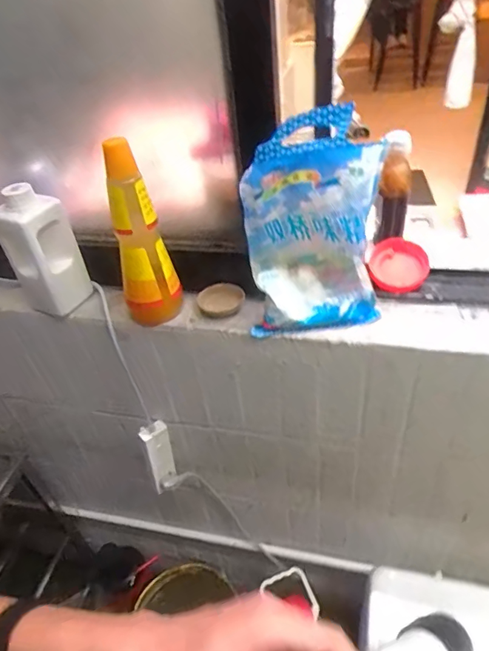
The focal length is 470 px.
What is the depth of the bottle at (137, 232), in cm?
68.5
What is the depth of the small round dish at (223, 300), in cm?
75.8
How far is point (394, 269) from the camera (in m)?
0.76
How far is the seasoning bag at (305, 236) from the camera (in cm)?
61.9
